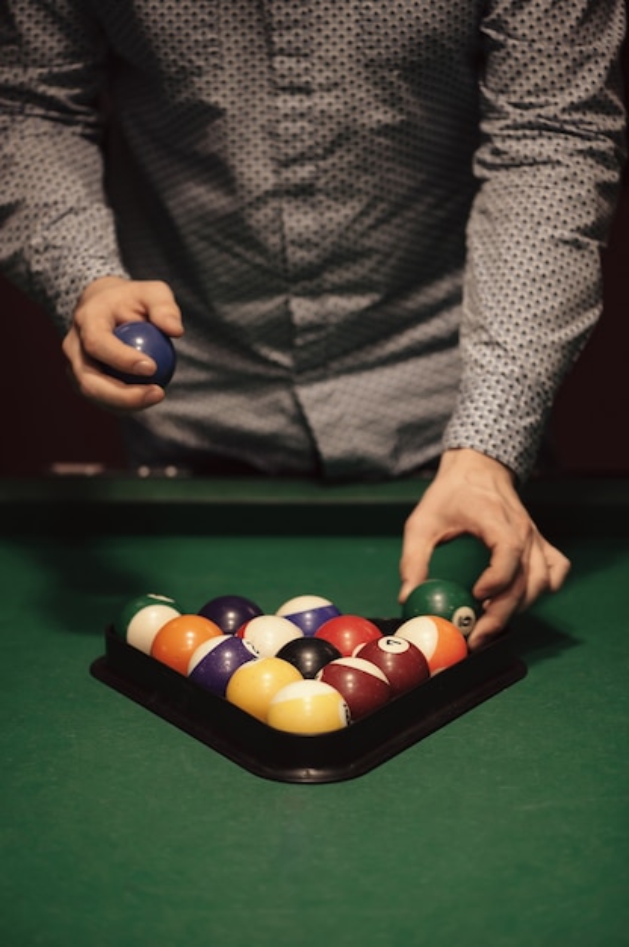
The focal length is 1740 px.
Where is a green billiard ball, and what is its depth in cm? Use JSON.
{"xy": [443, 604], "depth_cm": 138.3}
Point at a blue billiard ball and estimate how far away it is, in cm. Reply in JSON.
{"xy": [150, 348], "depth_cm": 137.7}
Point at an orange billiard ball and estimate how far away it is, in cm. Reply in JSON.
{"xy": [436, 640], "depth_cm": 133.9}
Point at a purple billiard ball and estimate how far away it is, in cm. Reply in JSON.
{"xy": [219, 661], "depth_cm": 129.6}
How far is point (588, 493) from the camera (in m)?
1.668
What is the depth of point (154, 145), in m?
1.755
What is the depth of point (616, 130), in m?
1.534
